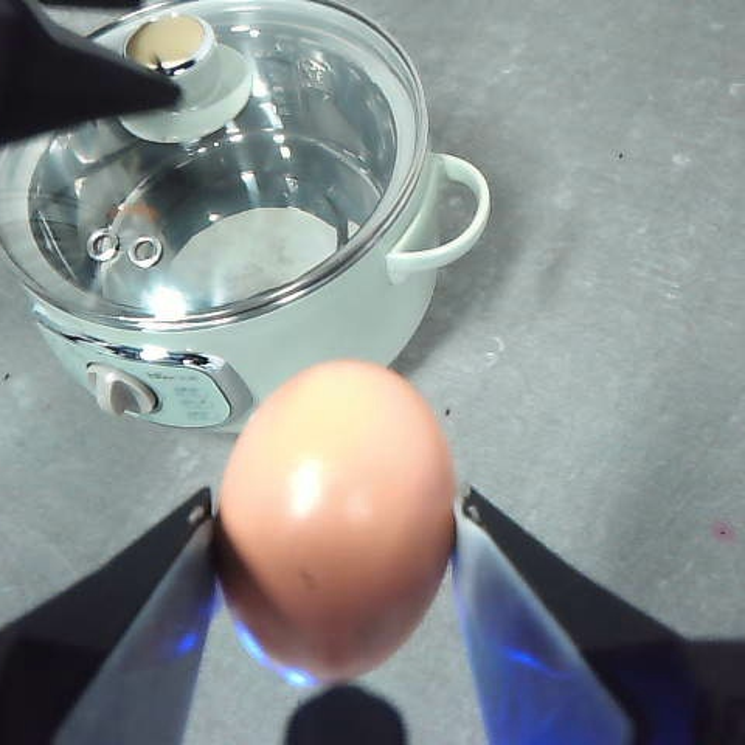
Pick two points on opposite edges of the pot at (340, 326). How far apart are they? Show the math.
Physical size: about 22.6 cm
Edge pixels: (30, 302), (426, 105)
Size in pixels = sqrt((426 - 30)^2 + (302 - 105)^2) = 442 px
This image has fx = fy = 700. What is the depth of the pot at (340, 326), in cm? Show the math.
Distance from the camera = focal length * physical size / size in pixels = 700 * 22.6 / 442 = 35.8 cm
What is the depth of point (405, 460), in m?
0.114
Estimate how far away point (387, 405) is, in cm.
11.9
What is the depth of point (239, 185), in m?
0.499
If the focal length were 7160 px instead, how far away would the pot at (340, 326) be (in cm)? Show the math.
Distance from the camera = focal length * physical size / size in pixels = 7160 * 22.6 / 442 = 366.1 cm
